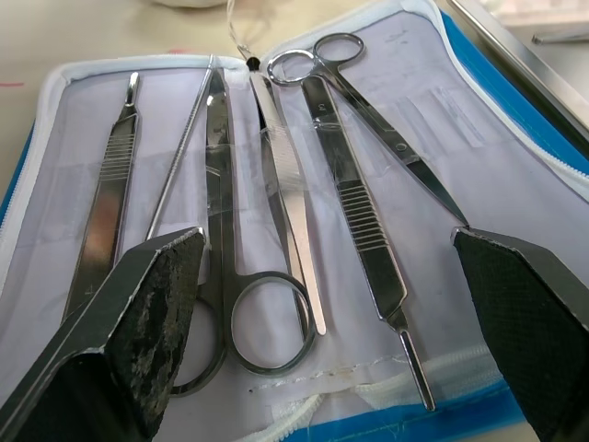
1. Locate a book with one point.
I can't answer that: there isn't a book in the photo.
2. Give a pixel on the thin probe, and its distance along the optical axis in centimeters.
column 179, row 147, 13 centimeters
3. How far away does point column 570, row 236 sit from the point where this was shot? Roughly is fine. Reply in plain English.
By my estimate, point column 570, row 236 is 9 centimeters from the camera.
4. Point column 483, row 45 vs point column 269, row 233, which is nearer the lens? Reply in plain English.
Out of point column 483, row 45 and point column 269, row 233, closest to the camera is point column 269, row 233.
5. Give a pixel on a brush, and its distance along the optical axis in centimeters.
I don't see a brush.
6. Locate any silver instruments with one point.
column 275, row 175
